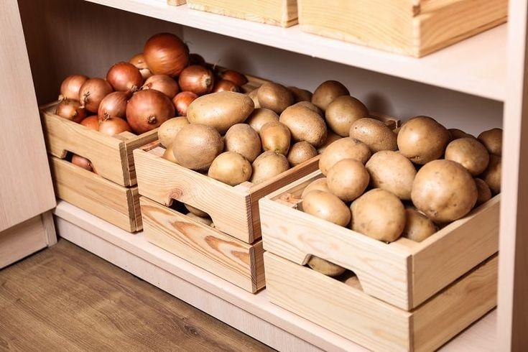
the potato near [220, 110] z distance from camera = 1.949 m.
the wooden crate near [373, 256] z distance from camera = 1.650 m.
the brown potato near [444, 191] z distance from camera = 1.650 m.
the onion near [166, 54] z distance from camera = 2.168 m.
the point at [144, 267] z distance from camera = 2.097 m.
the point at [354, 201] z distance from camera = 1.737 m.
